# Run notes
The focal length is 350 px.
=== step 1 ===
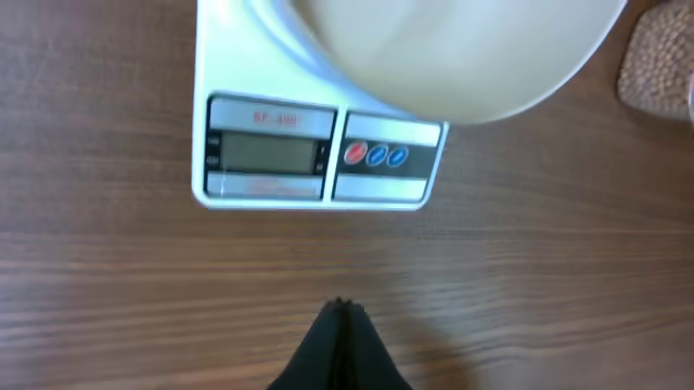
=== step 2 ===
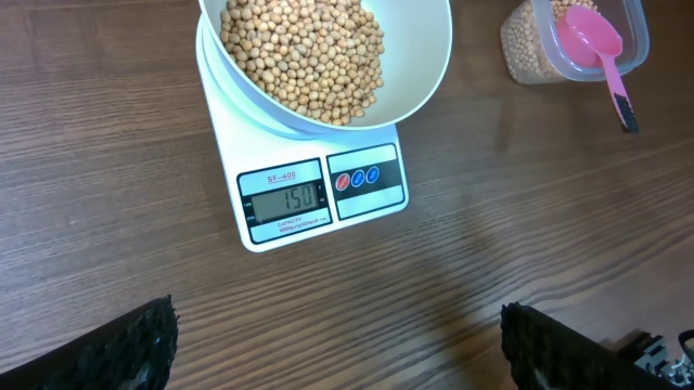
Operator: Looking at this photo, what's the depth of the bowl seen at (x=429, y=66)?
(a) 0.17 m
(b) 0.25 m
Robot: b
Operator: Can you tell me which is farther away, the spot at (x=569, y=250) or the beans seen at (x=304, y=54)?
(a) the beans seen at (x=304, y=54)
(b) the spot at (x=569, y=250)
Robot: b
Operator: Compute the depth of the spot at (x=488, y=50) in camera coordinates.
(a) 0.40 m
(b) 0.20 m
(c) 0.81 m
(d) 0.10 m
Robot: a
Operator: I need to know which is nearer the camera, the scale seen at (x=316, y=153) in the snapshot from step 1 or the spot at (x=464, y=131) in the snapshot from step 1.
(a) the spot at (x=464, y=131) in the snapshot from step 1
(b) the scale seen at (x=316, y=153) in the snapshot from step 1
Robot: b
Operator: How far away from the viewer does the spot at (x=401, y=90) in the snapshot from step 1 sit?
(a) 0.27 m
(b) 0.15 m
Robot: b
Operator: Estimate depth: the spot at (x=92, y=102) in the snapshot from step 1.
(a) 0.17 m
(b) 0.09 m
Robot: a
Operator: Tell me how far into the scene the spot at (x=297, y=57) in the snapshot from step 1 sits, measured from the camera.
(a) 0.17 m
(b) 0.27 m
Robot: a
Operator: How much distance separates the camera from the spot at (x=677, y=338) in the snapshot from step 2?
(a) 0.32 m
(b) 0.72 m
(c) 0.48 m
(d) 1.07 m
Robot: c
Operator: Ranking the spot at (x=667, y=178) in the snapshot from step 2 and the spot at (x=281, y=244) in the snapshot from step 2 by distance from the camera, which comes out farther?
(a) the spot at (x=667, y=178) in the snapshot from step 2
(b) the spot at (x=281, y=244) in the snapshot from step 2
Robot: a
